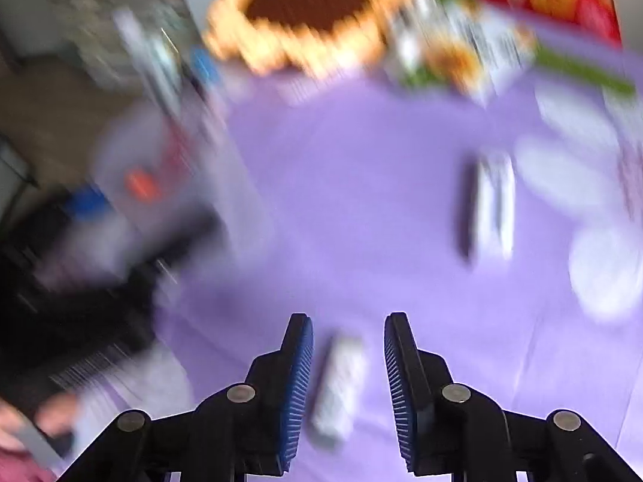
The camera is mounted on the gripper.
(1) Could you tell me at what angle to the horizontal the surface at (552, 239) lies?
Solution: approximately 0 deg
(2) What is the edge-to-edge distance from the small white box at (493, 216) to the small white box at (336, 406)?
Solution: approximately 78 millimetres
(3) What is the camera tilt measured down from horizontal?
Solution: approximately 61 deg
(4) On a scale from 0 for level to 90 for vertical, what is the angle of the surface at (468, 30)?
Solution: approximately 8 deg
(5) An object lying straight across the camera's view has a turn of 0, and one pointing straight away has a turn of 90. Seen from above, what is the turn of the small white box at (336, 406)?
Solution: approximately 73 deg
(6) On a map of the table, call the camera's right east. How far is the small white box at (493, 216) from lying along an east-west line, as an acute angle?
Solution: approximately 76 deg
